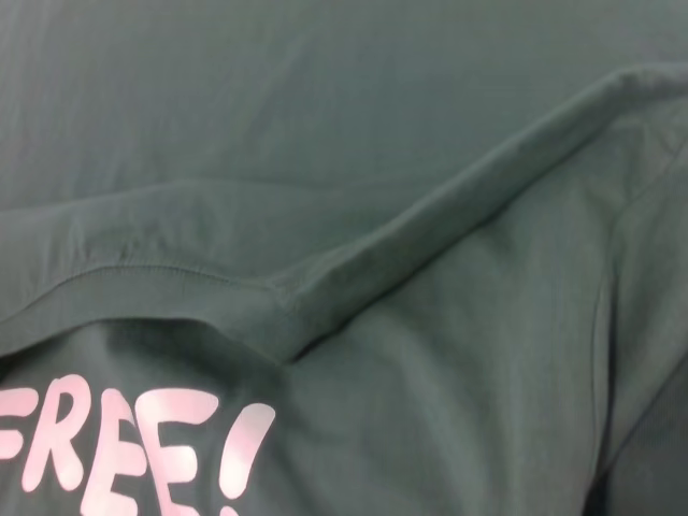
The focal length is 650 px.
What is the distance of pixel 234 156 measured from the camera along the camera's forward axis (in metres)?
0.31

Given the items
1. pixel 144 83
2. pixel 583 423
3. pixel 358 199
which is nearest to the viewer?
pixel 583 423

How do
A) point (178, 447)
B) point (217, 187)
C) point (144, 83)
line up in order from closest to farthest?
point (178, 447), point (217, 187), point (144, 83)

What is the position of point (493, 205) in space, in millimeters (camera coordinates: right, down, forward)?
(53, -20, 241)

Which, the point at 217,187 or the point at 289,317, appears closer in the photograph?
the point at 289,317

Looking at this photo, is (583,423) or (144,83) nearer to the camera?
(583,423)

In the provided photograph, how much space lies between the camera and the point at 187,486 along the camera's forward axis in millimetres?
230

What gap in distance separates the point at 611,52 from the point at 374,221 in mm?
109

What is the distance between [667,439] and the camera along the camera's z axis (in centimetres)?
18.7

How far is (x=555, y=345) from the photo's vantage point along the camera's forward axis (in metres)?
0.21

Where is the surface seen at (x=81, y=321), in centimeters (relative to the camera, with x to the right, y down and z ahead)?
(-11.6, 2.7, 28.2)

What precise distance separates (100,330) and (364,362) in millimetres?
117

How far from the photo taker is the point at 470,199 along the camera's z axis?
24.6 centimetres

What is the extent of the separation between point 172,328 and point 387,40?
0.16 m

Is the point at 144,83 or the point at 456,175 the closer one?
the point at 456,175

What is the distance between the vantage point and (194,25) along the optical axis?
372 mm

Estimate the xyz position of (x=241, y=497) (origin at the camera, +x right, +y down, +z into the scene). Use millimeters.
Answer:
(-36, 79, 218)

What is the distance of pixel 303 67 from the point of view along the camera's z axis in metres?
0.32

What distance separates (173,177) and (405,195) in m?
0.13

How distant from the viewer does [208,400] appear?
23.9cm

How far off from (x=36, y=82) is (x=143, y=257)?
8.19 inches

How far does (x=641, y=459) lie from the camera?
189mm

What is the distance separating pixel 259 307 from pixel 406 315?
65 mm
